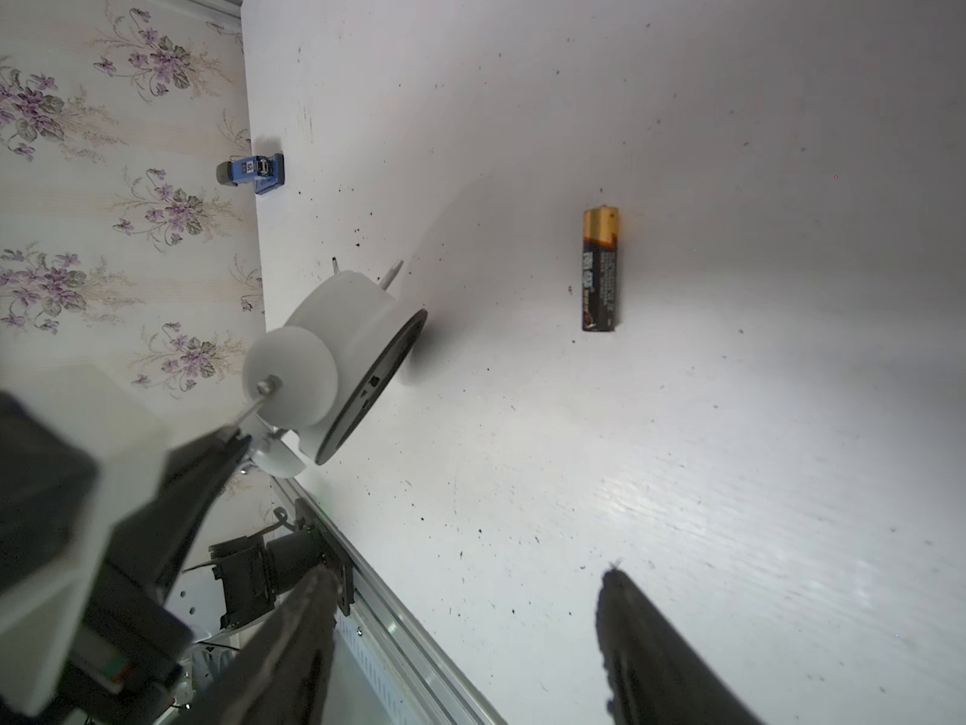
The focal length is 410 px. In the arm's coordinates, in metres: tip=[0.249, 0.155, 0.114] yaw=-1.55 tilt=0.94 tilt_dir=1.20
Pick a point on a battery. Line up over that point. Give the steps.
Battery: pixel (601, 270)
Going straight down, the gripper lands at: (679, 469)
Error right in the picture ~ -0.032 m
Error up in the picture ~ 0.075 m
Picture right, in the arm's axes = (cos(yaw), sin(yaw)) = (cos(-1.55), sin(-1.55)) = (0.021, -1.000)
Picture up, in the arm's axes = (-sin(yaw), cos(yaw)) = (1.000, 0.021)
Move = error right * picture right + error up * picture up = -0.032 * (0.021, -1.000) + 0.075 * (1.000, 0.021) = (0.074, 0.034) m
Target = tip + move = (0.249, 0.155) + (0.074, 0.034) = (0.323, 0.189) m
Length of the move = sqrt(0.074**2 + 0.034**2) = 0.081 m
Lined up before moving (within 0.02 m)? 0.081 >= 0.02, so no
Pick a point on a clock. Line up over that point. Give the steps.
Clock: pixel (359, 339)
Going straight down, the gripper lands at: (679, 469)
Error right in the picture ~ -0.159 m
Error up in the picture ~ 0.040 m
Picture right, in the arm's axes = (cos(yaw), sin(yaw)) = (cos(-1.55), sin(-1.55)) = (0.021, -1.000)
Picture up, in the arm's axes = (-sin(yaw), cos(yaw)) = (1.000, 0.021)
Move = error right * picture right + error up * picture up = -0.159 * (0.021, -1.000) + 0.040 * (1.000, 0.021) = (0.037, 0.160) m
Target = tip + move = (0.249, 0.155) + (0.037, 0.160) = (0.286, 0.315) m
Length of the move = sqrt(0.037**2 + 0.160**2) = 0.164 m
Lined up before moving (within 0.02 m)? 0.164 >= 0.02, so no
